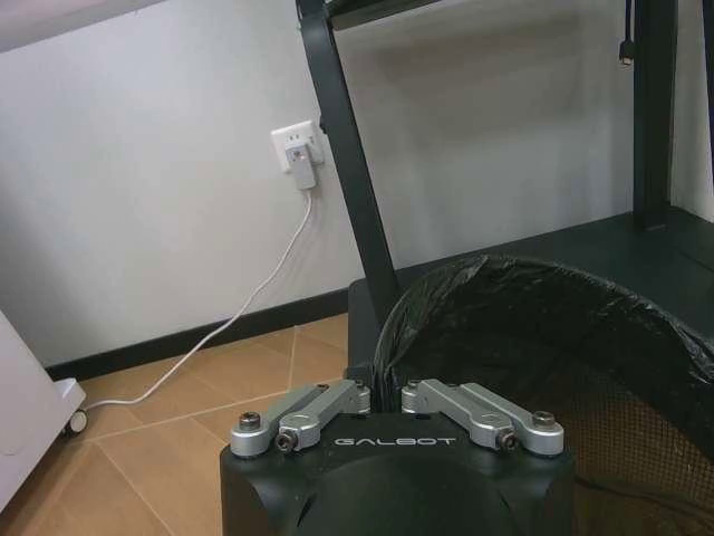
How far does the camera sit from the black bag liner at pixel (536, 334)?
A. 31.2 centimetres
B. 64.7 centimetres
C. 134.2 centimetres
A.
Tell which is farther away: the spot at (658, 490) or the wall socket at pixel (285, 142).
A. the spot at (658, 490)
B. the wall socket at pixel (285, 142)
B.
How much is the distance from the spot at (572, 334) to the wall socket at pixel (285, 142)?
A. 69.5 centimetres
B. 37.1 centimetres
A.
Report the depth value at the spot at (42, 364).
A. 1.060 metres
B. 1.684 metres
A.
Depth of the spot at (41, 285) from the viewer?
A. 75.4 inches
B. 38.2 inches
B.
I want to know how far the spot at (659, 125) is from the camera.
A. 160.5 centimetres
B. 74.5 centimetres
B.
